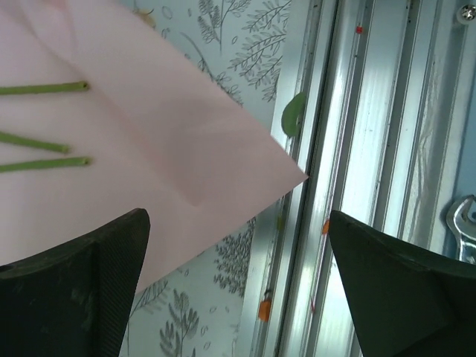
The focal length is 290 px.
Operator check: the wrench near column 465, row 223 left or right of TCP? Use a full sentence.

Measured against the claw, the wrench near column 465, row 223 lies right.

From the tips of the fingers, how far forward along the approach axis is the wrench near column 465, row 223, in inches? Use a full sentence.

Measured along the approach axis, the fingertips are short of the wrench near column 465, row 223 by 0.6 inches.

